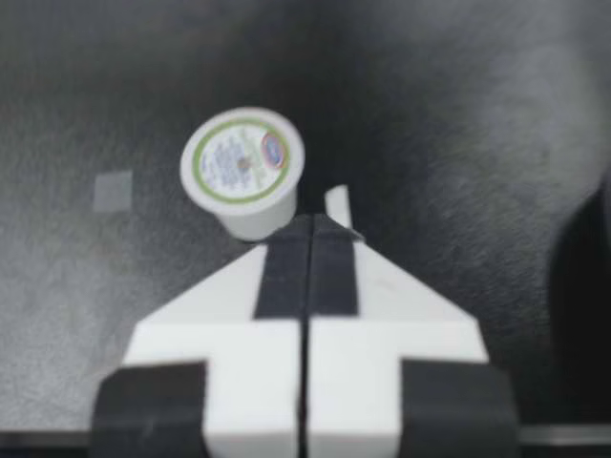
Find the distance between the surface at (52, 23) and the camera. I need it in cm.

35.0 cm.

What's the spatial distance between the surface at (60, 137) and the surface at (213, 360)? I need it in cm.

27.8 cm.

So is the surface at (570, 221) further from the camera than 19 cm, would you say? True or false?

True.

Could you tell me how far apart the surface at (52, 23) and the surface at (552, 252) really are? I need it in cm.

29.7 cm.

